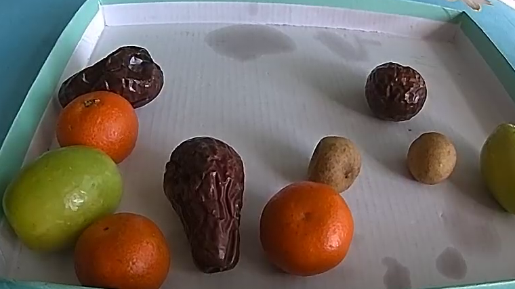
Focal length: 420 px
(1) Were the dark round fruit at column 393, row 86 swapped with the orange at column 307, row 224, would the dark round fruit at column 393, row 86 move toward the right side of the frame?
Solution: No
(2) Moving your eyes upward from the bottom of the picture, which do you hit first: the dark round fruit at column 393, row 86 or the orange at column 307, row 224?
Solution: The orange
(3) Pushing a blind up over this picture from the bottom, which disappears first: the dark round fruit at column 393, row 86 or the orange at column 307, row 224?
Solution: The orange
(4) Which should a helper touch first if told to work through the objects from right to left in this photo, the dark round fruit at column 393, row 86 or the orange at column 307, row 224?
Solution: The dark round fruit
